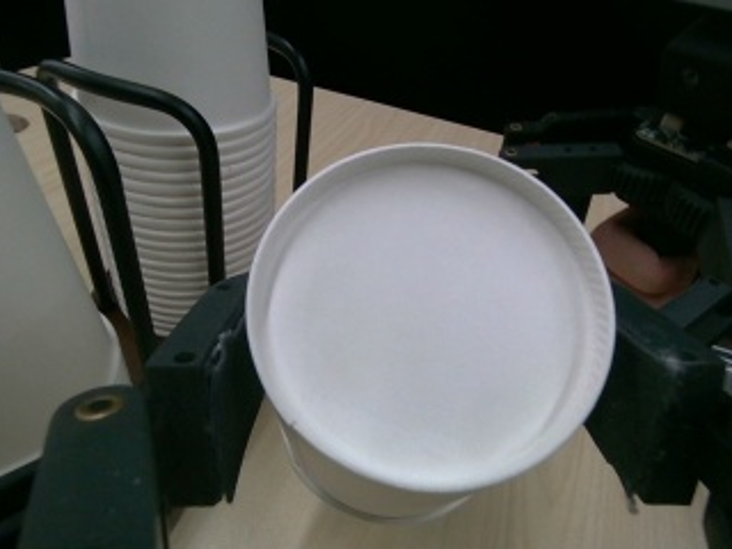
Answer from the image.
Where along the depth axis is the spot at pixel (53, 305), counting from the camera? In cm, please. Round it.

Approximately 12 cm.

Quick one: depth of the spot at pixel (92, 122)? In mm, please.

Approximately 123 mm.

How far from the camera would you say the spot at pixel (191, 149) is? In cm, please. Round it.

Approximately 17 cm.

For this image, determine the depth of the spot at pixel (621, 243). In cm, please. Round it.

Approximately 21 cm.

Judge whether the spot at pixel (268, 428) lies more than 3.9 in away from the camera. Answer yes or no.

Yes.

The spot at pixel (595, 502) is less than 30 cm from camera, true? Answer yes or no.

Yes.

